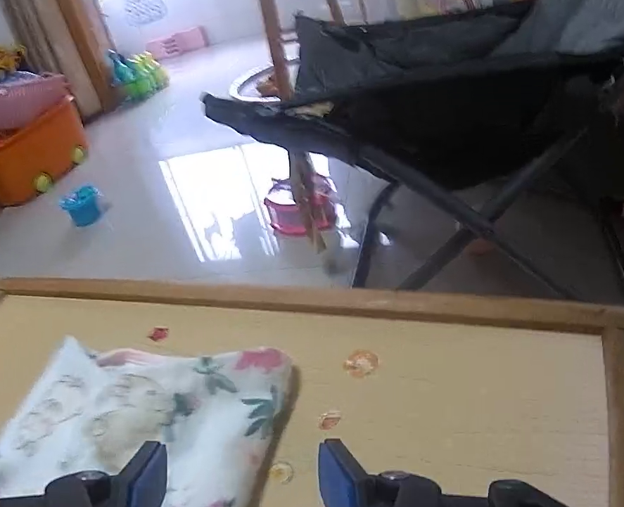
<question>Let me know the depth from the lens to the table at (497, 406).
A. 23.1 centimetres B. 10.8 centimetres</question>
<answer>A.</answer>
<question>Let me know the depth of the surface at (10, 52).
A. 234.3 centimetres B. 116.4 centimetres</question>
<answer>A.</answer>
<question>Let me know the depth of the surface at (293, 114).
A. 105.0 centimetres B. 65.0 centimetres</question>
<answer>B.</answer>
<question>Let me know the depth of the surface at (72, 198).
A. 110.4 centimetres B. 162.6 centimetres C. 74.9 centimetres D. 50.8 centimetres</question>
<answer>B.</answer>
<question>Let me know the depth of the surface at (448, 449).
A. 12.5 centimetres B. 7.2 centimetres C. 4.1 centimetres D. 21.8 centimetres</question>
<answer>D.</answer>
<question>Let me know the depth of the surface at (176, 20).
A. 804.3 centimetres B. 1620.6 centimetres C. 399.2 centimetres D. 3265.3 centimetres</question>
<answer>C.</answer>
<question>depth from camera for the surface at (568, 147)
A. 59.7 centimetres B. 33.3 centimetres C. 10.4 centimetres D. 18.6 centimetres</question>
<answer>A.</answer>
